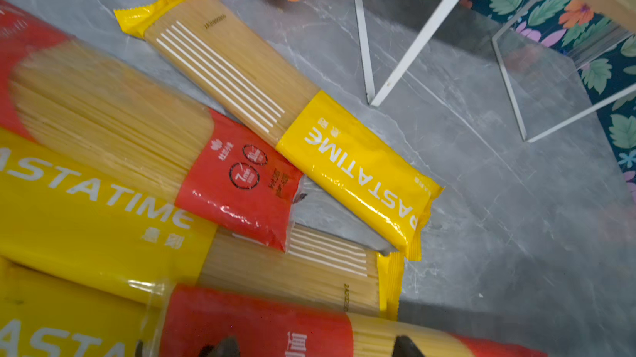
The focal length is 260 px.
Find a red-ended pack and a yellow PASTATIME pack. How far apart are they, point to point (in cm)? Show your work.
Red-ended pack: pixel (43, 84), depth ≈ 15.4 cm
Yellow PASTATIME pack: pixel (51, 215), depth ≈ 14.3 cm
Difference in the image plane ≈ 7.5 cm
Depth difference = 15.4 − 14.3 = 1.1 cm
Distance = √(difference in the image plane² + depth difference²) = √(7.5² + 1.1²) = 7.6 cm
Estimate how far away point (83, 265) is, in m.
0.143
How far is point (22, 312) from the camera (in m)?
0.127
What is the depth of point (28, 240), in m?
0.136
